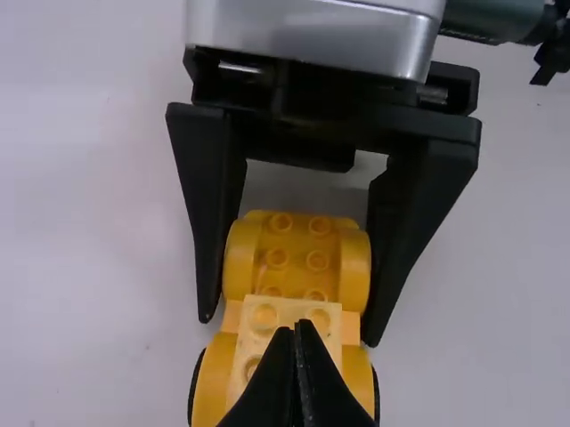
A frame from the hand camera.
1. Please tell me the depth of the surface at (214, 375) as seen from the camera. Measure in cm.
10.7 cm.
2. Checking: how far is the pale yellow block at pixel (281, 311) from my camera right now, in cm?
11.1 cm.
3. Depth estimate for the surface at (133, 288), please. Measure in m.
0.153 m.
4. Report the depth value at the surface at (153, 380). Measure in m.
0.134 m.
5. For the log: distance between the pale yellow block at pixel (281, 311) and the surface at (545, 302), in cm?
12.9 cm.
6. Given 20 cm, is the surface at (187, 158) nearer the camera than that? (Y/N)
Y.
